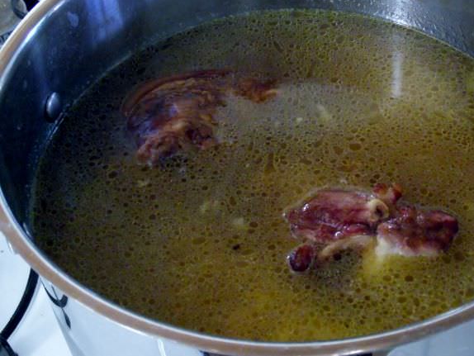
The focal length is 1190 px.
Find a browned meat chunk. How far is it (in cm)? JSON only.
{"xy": [366, 225], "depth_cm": 55.6}
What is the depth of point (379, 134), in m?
0.614
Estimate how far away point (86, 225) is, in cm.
57.5
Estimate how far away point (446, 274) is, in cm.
54.8
